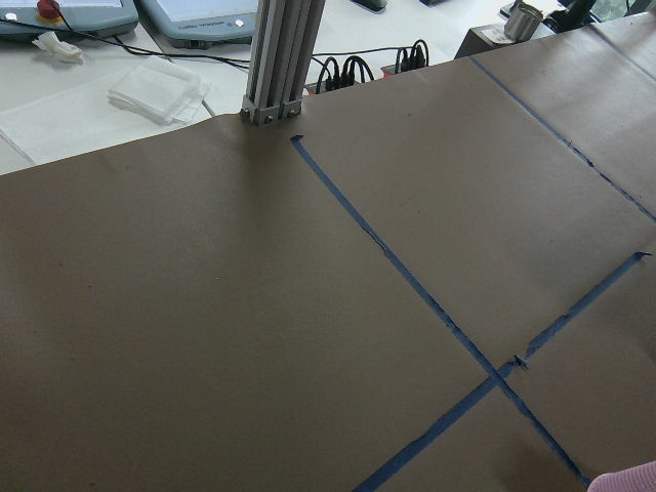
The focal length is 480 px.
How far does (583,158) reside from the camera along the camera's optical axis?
2.315 feet

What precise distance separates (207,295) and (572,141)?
0.599 metres

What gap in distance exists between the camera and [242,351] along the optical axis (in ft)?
1.310

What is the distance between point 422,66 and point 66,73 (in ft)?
1.832

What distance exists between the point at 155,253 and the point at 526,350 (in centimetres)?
36.9

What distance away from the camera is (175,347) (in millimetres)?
387

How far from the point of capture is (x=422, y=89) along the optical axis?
702 mm

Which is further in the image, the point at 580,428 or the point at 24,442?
the point at 580,428

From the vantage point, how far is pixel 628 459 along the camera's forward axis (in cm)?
43.2

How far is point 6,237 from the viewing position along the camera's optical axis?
40.4cm

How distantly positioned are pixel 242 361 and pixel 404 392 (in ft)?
0.467

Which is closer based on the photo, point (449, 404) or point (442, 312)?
point (449, 404)

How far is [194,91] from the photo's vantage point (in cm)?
70.6

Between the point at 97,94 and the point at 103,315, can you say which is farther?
the point at 97,94

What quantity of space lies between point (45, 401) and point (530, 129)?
2.265 ft

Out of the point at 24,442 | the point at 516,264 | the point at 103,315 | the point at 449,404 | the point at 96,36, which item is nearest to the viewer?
the point at 24,442

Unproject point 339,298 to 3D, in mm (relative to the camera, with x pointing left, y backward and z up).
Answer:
(-11, -454, -48)

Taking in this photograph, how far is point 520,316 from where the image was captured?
497 mm

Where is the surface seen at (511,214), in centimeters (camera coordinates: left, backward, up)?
(-22.6, -58.8, 4.2)

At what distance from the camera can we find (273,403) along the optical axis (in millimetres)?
381

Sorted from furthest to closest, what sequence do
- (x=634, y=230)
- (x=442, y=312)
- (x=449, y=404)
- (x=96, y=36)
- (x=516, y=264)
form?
(x=96, y=36), (x=634, y=230), (x=516, y=264), (x=442, y=312), (x=449, y=404)

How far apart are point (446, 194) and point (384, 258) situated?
14.2 cm

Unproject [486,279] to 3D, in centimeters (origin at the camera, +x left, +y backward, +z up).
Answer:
(-17.1, -51.6, -3.3)
